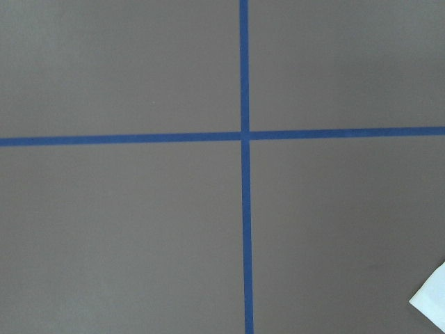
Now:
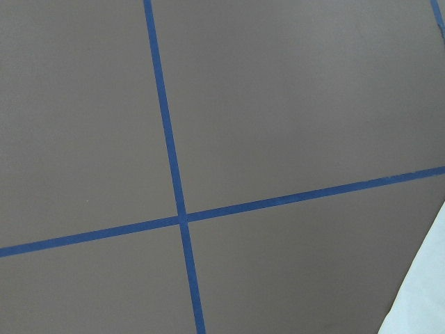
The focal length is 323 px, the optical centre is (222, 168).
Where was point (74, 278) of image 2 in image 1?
[133, 175]
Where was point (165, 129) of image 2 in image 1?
[240, 40]
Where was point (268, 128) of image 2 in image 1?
[351, 53]
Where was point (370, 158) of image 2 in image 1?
out of view
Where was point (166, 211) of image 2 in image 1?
[230, 126]
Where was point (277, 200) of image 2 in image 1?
[346, 131]
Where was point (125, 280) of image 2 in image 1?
[181, 185]
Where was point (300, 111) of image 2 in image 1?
[389, 39]
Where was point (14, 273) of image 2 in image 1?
[79, 161]
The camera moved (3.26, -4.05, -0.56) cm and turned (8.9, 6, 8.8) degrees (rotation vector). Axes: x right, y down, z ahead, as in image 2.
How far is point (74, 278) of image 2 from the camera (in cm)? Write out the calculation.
Match in image 1: (133, 175)
Lens distortion: small
With the camera's turn undone = (133, 175) rotated by (-8.9, -6, -8.8) degrees = (100, 244)
Disparity in y = 244 − 278 = -34 px
Pixels from centre = 244 − 168 = 76 px
Depth = (focal length × move down − pixels from centre × move ahead) ÷ disparity = (323 × (-4.05) − 76 × (-0.56)) ÷ (-34) = (-1308.15 − (-42.56)) ÷ (-34) = -1265.59 ÷ (-34) = 37.2 cm
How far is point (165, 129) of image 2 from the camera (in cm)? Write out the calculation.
Match in image 1: (240, 40)
Lens distortion: small
With the camera's turn undone = (240, 40) rotated by (-8.9, -6, -8.8) degrees = (191, 96)
Disparity in y = 96 − 129 = -33 px
Pixels from centre = 96 − 168 = -72 px
Depth = (focal length × move down − pixels from centre × move ahead) ÷ disparity = (323 × (-4.05) − (-72) × (-0.56)) ÷ (-33) = (-1308.15 − 40.32) ÷ (-33) = -1348.47 ÷ (-33) = 40.9 cm
